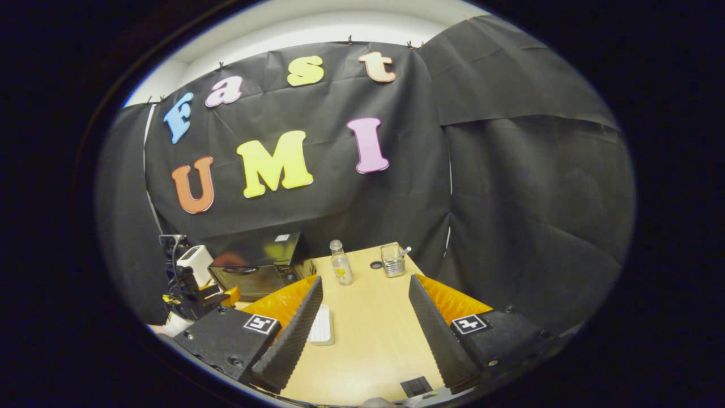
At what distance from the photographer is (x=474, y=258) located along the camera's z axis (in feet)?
2.571

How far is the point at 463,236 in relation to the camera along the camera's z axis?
0.860 meters

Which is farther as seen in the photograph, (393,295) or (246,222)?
(246,222)

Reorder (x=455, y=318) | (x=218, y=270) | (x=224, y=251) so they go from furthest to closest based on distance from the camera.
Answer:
(x=224, y=251), (x=218, y=270), (x=455, y=318)

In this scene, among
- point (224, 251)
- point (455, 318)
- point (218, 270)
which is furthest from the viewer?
point (224, 251)

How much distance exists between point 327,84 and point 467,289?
58.76 inches

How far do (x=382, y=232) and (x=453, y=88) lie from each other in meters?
0.936

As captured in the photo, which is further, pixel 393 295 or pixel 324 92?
pixel 324 92

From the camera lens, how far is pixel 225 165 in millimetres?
647

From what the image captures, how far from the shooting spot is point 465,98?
0.585 metres

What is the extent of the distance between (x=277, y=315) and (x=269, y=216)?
2.629 feet

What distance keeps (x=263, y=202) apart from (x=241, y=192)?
0.417 ft

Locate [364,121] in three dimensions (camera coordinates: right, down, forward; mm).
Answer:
(9, -466, 757)

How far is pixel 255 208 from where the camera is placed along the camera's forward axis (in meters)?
0.749

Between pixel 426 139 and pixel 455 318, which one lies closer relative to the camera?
pixel 455 318

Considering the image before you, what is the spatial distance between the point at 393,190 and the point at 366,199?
0.475ft

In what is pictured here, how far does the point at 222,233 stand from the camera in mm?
652

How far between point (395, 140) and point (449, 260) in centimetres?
86.3

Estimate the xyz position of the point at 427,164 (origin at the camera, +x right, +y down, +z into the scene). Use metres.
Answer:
(0.334, -0.262, 0.861)

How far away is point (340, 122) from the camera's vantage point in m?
0.747

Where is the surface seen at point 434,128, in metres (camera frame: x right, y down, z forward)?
(0.385, -0.487, 0.826)

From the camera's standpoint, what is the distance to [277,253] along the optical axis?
494 mm

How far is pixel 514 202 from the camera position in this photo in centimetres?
52.3
